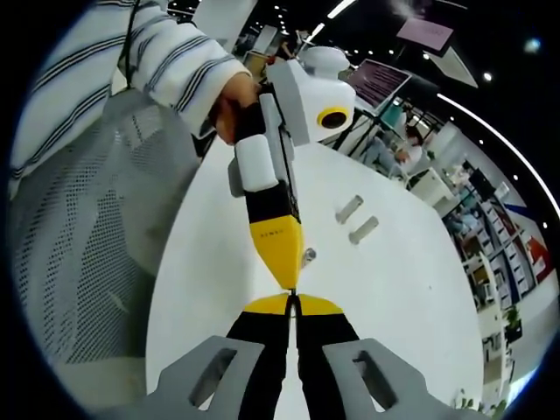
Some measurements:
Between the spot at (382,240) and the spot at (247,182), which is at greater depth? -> the spot at (382,240)
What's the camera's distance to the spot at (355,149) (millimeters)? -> 1926 mm
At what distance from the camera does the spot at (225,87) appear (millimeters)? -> 123 mm
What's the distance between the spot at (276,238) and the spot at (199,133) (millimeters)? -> 123 mm
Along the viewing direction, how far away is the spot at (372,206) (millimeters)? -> 466 mm
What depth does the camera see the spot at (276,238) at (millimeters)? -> 104 mm
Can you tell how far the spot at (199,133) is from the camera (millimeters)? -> 145 mm
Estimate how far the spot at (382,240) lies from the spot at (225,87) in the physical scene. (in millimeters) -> 417 mm
